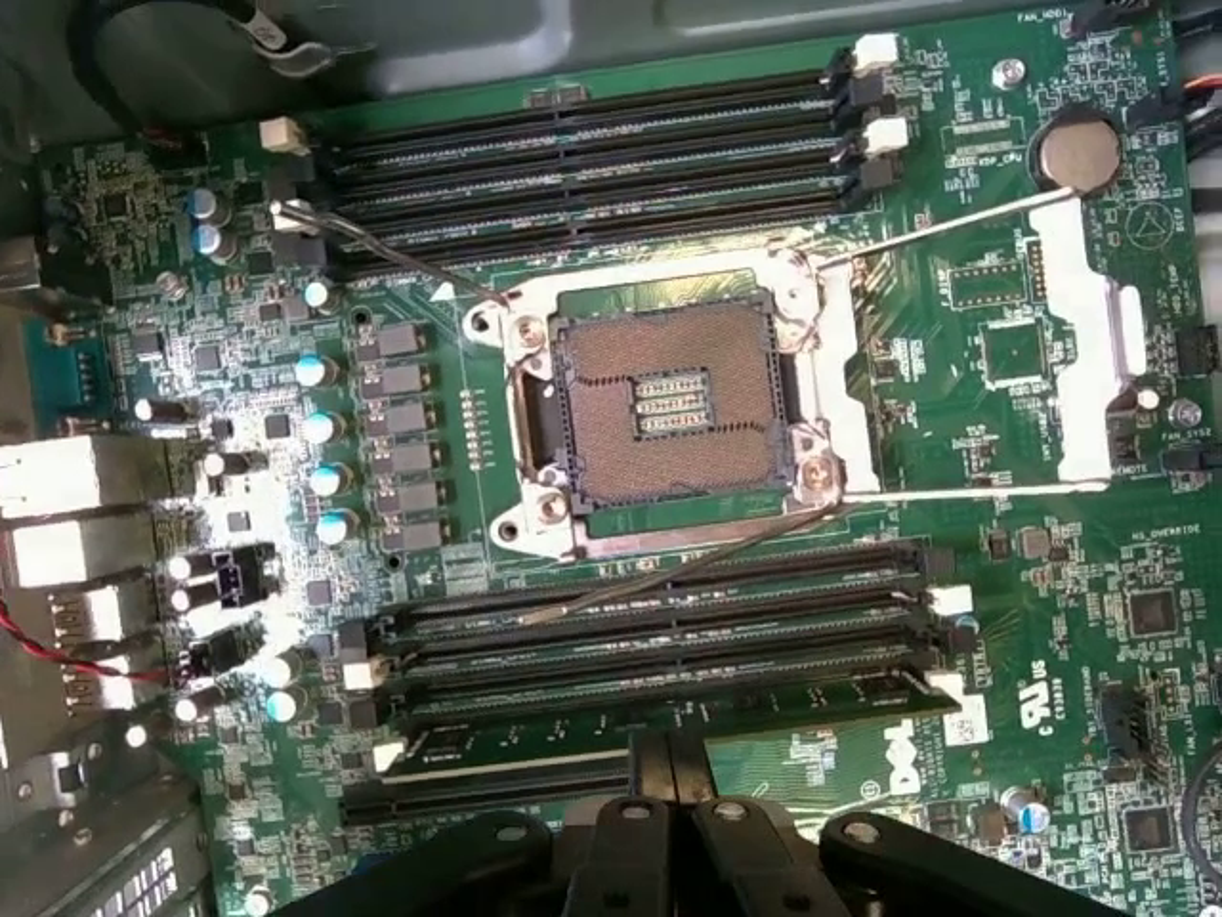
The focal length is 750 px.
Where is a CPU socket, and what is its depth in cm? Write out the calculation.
Position in the image: (661, 400)
Endpoints: (562, 416), (779, 387)
Span in the image = sqrt((779 - 562)**2 + (416 - 387)**2) = 219 px
Real span ~ 5.8 cm
Depth = focal length * real span / span in the image = 750 * 5.8 / 219 = 19.9 cm
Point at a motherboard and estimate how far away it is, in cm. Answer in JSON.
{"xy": [1070, 574], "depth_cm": 20.0}
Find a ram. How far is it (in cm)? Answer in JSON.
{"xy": [787, 707], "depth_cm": 18.5}
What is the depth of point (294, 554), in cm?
20.5
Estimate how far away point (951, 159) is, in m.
0.198
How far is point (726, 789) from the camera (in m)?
0.204
